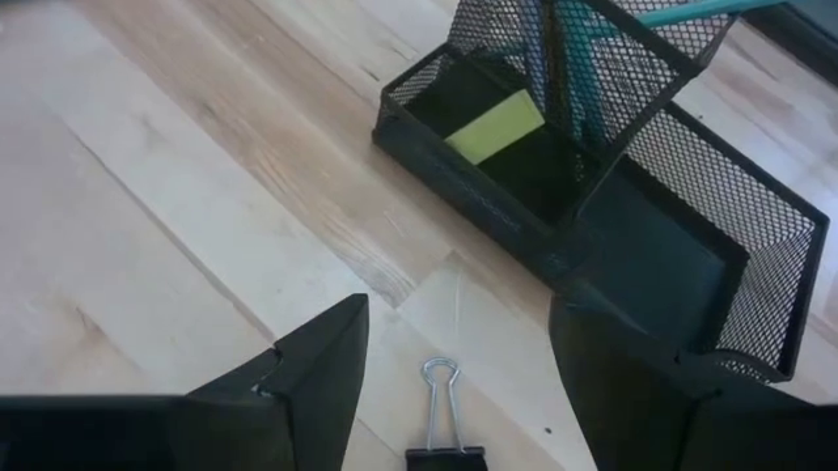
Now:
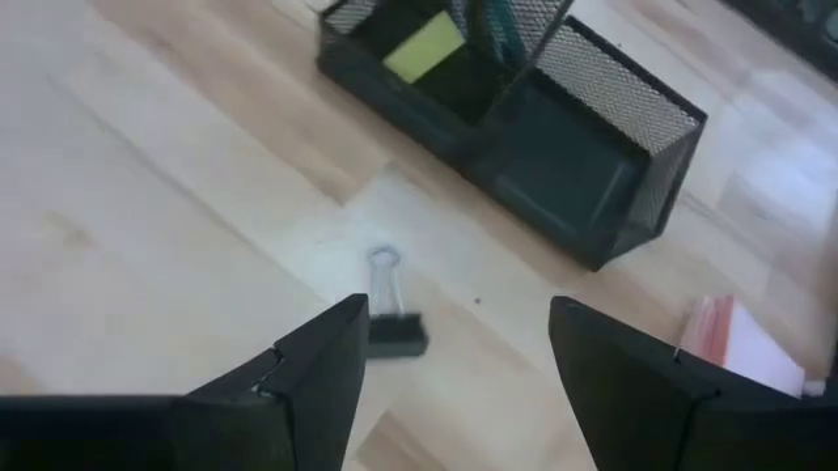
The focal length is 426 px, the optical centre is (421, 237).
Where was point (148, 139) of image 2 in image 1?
[183, 219]
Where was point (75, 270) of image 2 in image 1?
[83, 378]
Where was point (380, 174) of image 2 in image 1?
[440, 268]
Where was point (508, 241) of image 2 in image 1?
hidden
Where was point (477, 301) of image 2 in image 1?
[547, 431]
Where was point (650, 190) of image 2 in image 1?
[758, 303]
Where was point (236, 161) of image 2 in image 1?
[278, 248]
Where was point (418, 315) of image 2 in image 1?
[480, 451]
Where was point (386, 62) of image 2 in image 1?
[451, 139]
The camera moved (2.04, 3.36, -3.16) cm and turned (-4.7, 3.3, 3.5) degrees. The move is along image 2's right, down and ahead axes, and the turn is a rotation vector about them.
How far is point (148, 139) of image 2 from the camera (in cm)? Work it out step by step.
Same point in image 1: (183, 219)
Lens distortion: small
Corrected for the turn = (183, 219) rotated by (4.7, -3.3, -3.5) degrees = (146, 199)
Parallax in y = 199 - 139 = 60 px
Pixels from centre = 199 - 237 = -38 px
Depth = (focal length * move down - pixels from centre * move ahead) / parallax = (426 * 3.36 - (-38) * (-3.16)) / 60 = (1431.36 - 120.08) / 60 = 1311.28 / 60 = 21.9 cm
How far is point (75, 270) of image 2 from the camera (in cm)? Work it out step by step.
Same point in image 1: (83, 378)
Lens distortion: small
Corrected for the turn = (83, 378) rotated by (4.7, -3.3, -3.5) degrees = (59, 367)
Parallax in y = 367 - 270 = 97 px
Pixels from centre = 367 - 237 = 130 px
Depth = (focal length * move down - pixels from centre * move ahead) / parallax = (426 * 3.36 - 130 * (-3.16)) / 97 = (1431.36 - (-410.8)) / 97 = 1842.16 / 97 = 19.0 cm
